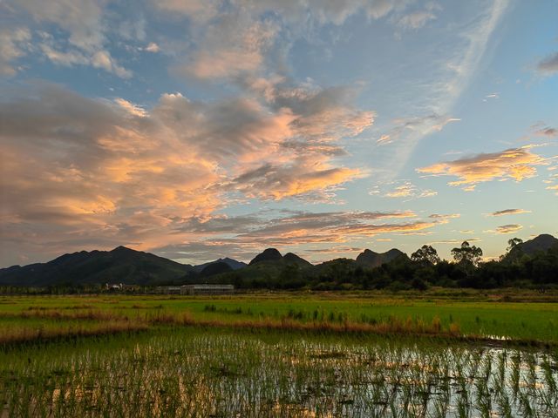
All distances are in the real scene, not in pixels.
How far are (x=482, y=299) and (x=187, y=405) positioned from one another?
54862 mm

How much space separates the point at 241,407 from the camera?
8547mm

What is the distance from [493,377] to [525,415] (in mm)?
3785

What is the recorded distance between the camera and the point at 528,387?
10.5 meters

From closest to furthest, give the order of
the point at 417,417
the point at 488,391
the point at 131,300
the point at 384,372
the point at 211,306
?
the point at 417,417, the point at 488,391, the point at 384,372, the point at 211,306, the point at 131,300

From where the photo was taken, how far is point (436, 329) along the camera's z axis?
20719mm

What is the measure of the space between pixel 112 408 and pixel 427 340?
47.7ft

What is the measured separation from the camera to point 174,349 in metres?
16.2

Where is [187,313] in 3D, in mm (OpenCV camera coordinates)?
(-6311, 7217, 27844)

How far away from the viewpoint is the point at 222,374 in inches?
462

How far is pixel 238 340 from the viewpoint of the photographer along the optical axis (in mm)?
18516

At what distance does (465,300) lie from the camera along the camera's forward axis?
5275cm

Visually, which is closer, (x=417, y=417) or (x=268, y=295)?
(x=417, y=417)

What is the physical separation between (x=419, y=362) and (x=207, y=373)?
282 inches

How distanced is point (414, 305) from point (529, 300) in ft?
72.7

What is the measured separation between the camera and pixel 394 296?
214ft

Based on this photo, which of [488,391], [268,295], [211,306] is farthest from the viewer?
[268,295]

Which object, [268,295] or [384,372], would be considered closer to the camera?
[384,372]

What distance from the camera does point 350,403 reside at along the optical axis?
8891 millimetres

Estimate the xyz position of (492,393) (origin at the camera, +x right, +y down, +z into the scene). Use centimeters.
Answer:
(526, 455, 992)

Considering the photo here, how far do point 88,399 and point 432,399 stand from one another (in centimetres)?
784

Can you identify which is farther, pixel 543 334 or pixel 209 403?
pixel 543 334

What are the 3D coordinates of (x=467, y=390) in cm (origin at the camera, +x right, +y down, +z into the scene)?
(478, 460, 1018)
